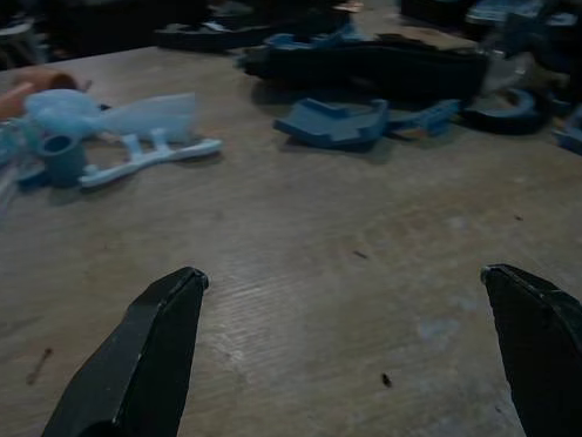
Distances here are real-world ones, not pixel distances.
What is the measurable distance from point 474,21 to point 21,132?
0.383m

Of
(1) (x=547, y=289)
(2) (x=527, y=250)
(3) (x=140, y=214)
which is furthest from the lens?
(3) (x=140, y=214)

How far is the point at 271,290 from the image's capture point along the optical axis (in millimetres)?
235

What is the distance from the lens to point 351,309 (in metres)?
0.222

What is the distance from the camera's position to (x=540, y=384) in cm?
8.3

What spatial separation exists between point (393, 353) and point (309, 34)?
33.1cm

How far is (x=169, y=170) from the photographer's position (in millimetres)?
333

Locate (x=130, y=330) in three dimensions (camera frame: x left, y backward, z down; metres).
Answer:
(0.026, -0.079, 0.018)

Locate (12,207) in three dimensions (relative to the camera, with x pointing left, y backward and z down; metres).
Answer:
(0.176, -0.311, -0.007)

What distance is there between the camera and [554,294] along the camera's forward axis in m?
0.084

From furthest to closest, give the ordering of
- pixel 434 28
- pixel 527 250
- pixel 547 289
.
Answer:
pixel 434 28
pixel 527 250
pixel 547 289

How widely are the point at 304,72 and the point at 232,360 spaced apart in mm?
271

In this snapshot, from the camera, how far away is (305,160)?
331 millimetres

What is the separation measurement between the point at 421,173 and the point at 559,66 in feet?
0.491

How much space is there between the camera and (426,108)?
0.374m

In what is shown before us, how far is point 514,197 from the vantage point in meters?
0.282

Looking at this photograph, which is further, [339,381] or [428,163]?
[428,163]

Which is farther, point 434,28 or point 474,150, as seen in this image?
point 434,28

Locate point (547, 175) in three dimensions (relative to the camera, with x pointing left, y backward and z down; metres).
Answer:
(-0.163, -0.298, -0.027)

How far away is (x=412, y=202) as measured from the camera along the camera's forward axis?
0.284 m

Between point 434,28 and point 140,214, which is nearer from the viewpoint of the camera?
point 140,214

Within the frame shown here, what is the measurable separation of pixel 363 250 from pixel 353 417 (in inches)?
3.71

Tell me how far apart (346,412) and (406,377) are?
0.029m
